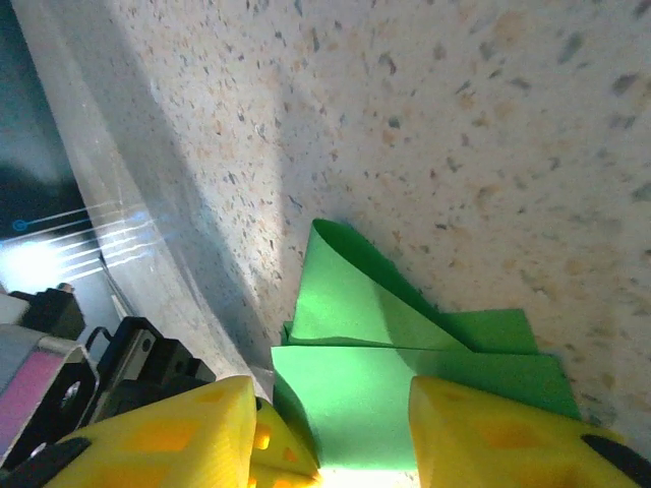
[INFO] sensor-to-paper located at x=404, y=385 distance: 10.1 cm
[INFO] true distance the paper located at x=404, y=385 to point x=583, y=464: 4.8 cm
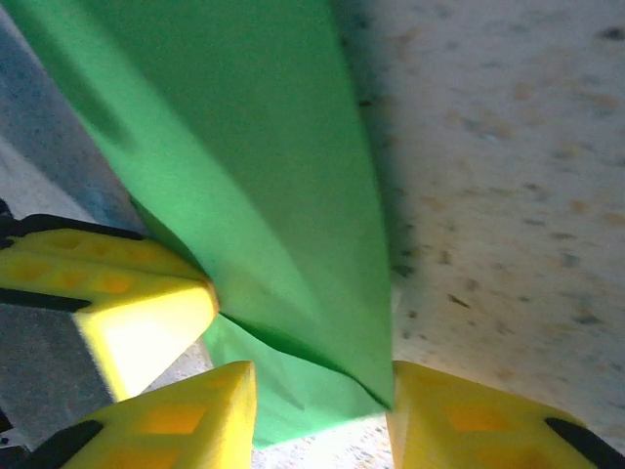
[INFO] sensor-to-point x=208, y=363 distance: 18.0 cm
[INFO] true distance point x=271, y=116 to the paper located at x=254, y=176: 1.6 cm
